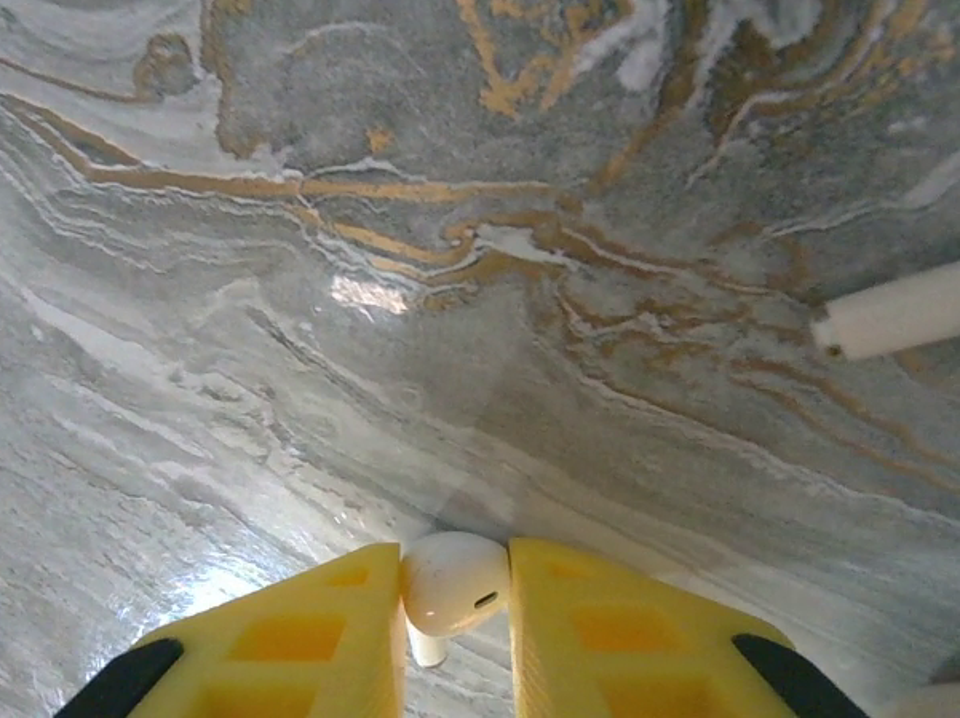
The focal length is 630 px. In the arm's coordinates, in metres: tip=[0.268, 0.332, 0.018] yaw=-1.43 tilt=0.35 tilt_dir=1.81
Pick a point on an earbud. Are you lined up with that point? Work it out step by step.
Earbud: at (454, 573)
Going straight down, the gripper lands at: (458, 571)
Gap right in the image ≈ 0.001 m
Gap up in the image ≈ 0.004 m
Image right, in the arm's axes = (cos(yaw), sin(yaw)) = (cos(-1.43), sin(-1.43)) = (0.140, -0.990)
Image up, in the arm's axes = (-sin(yaw), cos(yaw)) = (0.990, 0.140)
Move = gap right · image right + gap up · image up = 0.001 · (0.140, -0.990) + 0.004 · (0.990, 0.140) = (0.004, 0.000) m
Goal = tip + move = (0.268, 0.332) + (0.004, 0.000) = (0.272, 0.332) m
Length of the move = √(0.004² + 0.000²) = 0.004 m
Lined up (within 0.02 m)? 0.004 < 0.02, so yes
